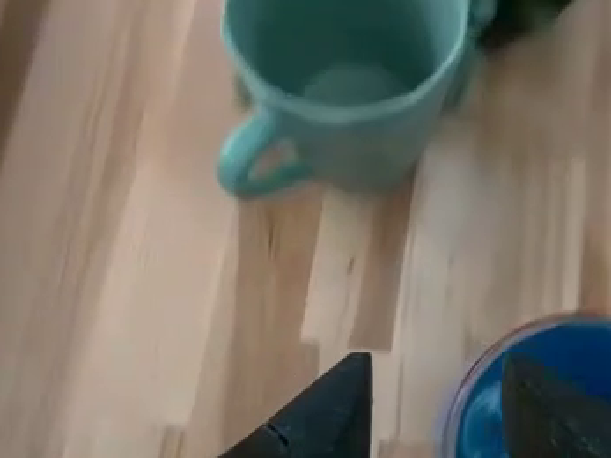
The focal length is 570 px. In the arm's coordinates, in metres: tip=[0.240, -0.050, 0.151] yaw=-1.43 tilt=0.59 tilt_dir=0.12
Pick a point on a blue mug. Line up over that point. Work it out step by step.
Blue mug: at (597, 351)
Spot straight below the gripper: (413, 405)
Offset right in the picture ~ 0.058 m
Offset up in the picture ~ 0.014 m
Picture right, in the arm's axes = (cos(yaw), sin(yaw)) = (cos(-1.43), sin(-1.43)) = (0.140, -0.990)
Picture up, in the arm's axes = (-sin(yaw), cos(yaw)) = (0.990, 0.140)
Move = offset right * picture right + offset up * picture up = 0.058 * (0.140, -0.990) + 0.014 * (0.990, 0.140) = (0.022, -0.055) m
Goal = tip + move = (0.240, -0.050) + (0.022, -0.055) = (0.262, -0.105) m
Length of the move = sqrt(0.022**2 + (-0.055)**2) = 0.059 m
Lined up before moving (within 0.02 m)? 0.059 >= 0.02, so no
